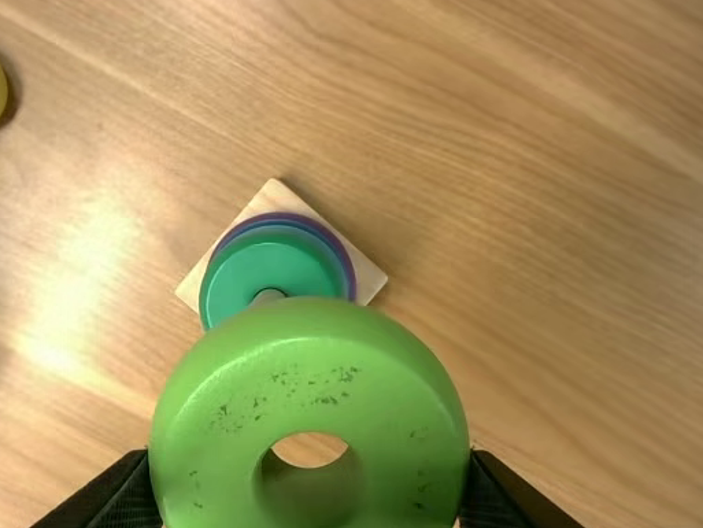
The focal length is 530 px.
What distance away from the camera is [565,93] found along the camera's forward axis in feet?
1.016

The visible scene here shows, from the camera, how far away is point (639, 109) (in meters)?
0.314

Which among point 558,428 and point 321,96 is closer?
point 321,96

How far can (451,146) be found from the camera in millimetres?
307

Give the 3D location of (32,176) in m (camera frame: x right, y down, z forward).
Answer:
(-0.179, -0.050, 0.286)

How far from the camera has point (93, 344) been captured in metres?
0.297

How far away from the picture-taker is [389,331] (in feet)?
0.274

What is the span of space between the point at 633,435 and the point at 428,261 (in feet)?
0.553

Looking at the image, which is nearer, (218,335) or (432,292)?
(218,335)

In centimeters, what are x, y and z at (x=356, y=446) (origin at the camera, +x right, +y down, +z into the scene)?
(0.1, 2.8, 8.1)

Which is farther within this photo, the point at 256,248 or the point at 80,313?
the point at 80,313

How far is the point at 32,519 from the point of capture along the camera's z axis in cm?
30.2

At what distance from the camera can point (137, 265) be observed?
29.6cm

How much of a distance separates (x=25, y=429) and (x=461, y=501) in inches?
11.99

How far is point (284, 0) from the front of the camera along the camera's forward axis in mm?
291

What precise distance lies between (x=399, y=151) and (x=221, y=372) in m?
0.246

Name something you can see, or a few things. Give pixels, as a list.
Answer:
- light green ring (326,346)
- peg (272,296)
